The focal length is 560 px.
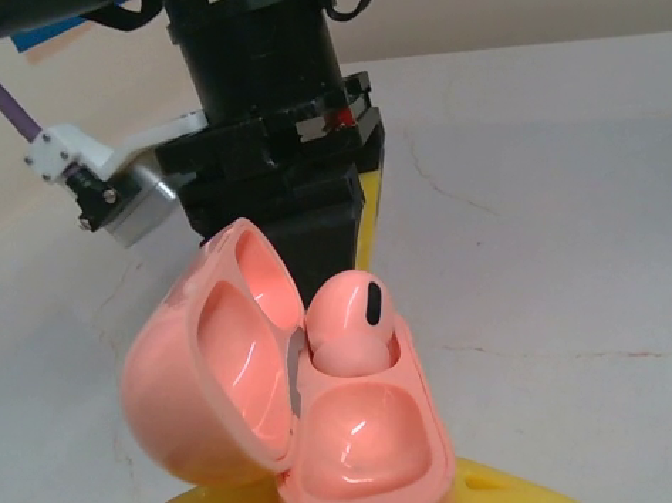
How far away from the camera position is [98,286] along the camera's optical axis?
1.435ft

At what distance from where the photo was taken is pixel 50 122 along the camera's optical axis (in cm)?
65.6

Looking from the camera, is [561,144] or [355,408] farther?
[561,144]

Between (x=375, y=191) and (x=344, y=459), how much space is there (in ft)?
0.65

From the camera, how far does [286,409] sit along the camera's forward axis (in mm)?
72

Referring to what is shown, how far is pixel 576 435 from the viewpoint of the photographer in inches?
8.99

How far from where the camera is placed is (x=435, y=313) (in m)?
0.31

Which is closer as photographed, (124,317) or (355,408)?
(355,408)

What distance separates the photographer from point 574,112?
0.46 meters

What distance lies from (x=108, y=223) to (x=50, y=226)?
365mm

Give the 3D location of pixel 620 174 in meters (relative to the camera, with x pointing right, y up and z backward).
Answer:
(0.193, 0.053, -0.371)

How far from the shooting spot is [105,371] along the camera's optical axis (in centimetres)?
35.1

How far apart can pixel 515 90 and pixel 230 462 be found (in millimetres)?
525

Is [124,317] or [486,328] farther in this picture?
[124,317]

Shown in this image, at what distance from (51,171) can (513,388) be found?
0.722 feet

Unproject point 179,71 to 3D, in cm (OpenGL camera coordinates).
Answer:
(-22.2, 25.6, -82.2)

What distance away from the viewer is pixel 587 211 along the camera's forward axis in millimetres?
348
